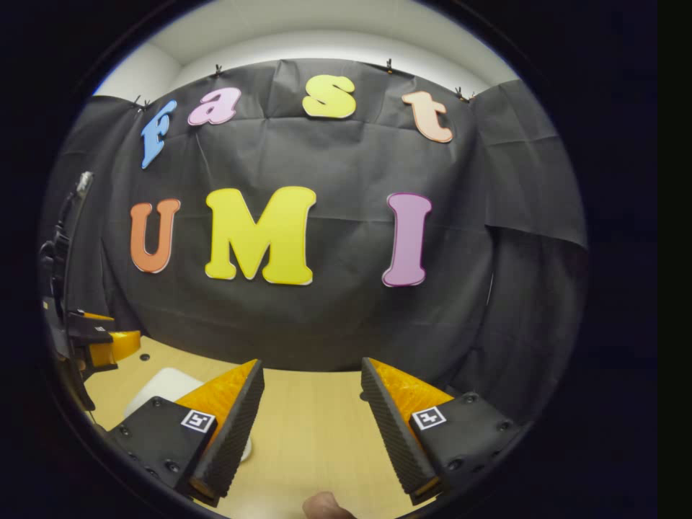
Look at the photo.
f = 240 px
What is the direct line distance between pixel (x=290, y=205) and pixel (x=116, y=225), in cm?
Straight line: 82.2cm.

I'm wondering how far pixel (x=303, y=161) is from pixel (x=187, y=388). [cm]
Close to 90.7cm.

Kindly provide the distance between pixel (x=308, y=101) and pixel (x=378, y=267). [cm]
About 72.5cm.

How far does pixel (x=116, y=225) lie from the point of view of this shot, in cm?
It's 65.8cm away.

